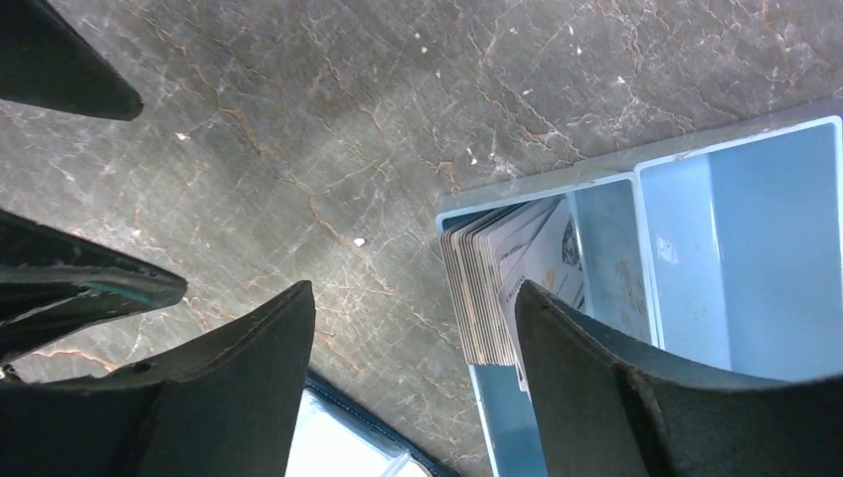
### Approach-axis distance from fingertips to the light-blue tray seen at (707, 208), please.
Still 7.8 centimeters.

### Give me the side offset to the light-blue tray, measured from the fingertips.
Just about 15.7 centimeters right.

